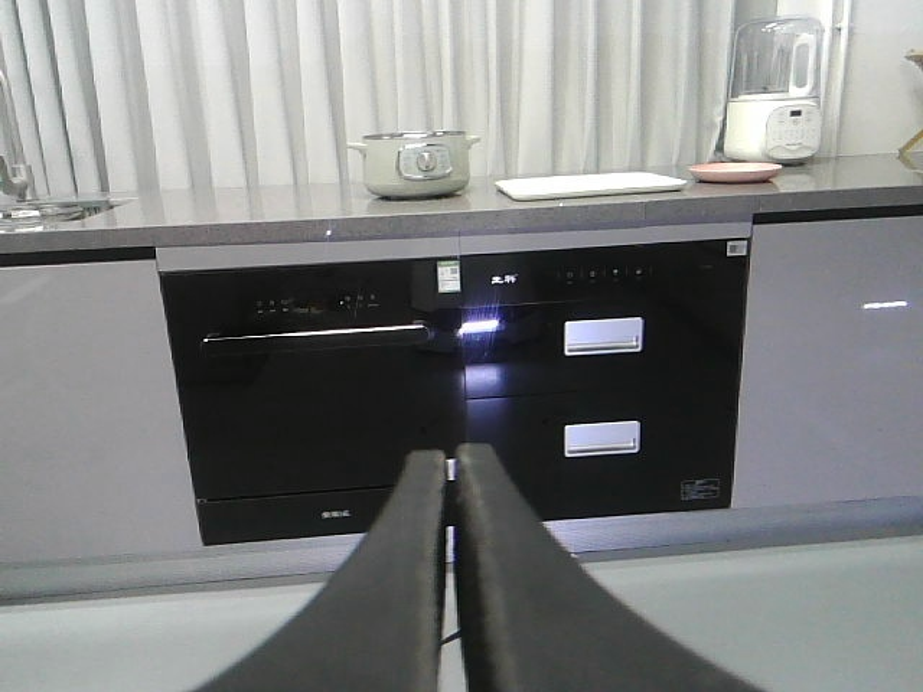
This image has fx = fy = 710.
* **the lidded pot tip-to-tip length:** 0.8 feet
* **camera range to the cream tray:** 5.2 feet
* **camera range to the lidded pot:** 4.9 feet
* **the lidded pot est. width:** 0.5 feet
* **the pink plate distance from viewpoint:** 5.1 feet
